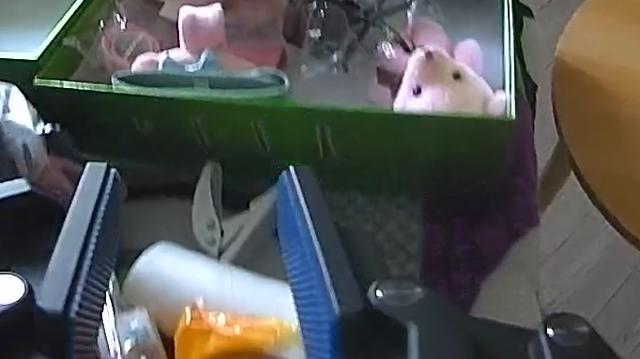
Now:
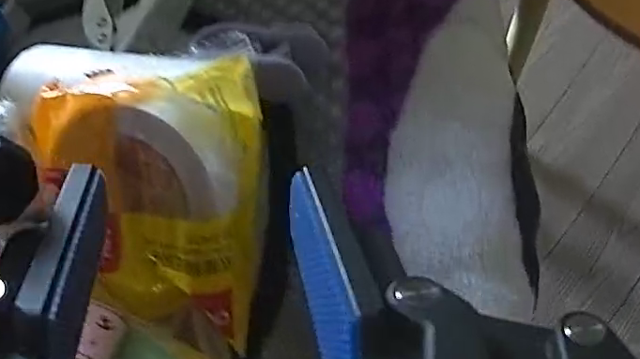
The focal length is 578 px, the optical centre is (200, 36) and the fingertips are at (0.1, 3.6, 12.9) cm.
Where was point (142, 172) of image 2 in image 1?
out of view
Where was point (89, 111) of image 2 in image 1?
[234, 351]
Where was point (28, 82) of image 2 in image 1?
[155, 287]
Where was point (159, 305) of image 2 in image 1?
out of view
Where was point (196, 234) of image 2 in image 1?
out of view
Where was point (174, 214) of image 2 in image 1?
out of view
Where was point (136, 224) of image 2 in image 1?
out of view
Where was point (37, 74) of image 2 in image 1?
[164, 283]
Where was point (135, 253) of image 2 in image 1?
out of view
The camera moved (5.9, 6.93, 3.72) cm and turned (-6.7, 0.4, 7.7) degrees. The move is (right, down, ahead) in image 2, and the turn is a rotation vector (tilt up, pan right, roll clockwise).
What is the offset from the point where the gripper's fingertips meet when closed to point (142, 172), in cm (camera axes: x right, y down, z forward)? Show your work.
Same point in image 1: out of view, so can't triangulate
Depth by eye ≈ 16.2 cm
Right of the camera = (x − centre x) × depth / focal length = (142 − 200) × 16.2 / 578 = -1.6 cm
Down from the camera = (y − centre y) × depth / focal length = (172 − 36) × 16.2 / 578 = 3.8 cm
From the fingertips = (right, down, depth) − fingertips = (-1.6, 3.8, 16.2) − (0.1, 3.6, 12.9) = (-1.7, 0.2, 3.3) cm
Between the fingers? no
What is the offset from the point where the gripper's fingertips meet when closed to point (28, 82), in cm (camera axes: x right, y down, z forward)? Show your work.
Same point in image 1: (155, 287)
Lens distortion: large, but it has little effect on this depth
Without the rotation = (155, 287) rotated by (6.7, -0.4, -7.7) degrees = (181, 214)
Parallax in x = 181 − 28 = 153 px
Pixels from centre = 181 − 200 = -19 px
Depth = (focal length × move right − pixels from centre × move ahead) / parallax = (578 × 5.9 − (-19) × 3.72) / 153 = (3410.2 − (-70.68)) / 153 = 3480.88 / 153 = 22.8 cm
Right of the camera ≈ -7.0 cm
Down from the camera ≈ 1.9 cm
From the fingertips = (right, down, depth) − fingertips = (-7.0, 1.9, 22.8) − (0.1, 3.6, 12.9) = (-7.1, -1.7, 9.9) cm
Between the fingers? no
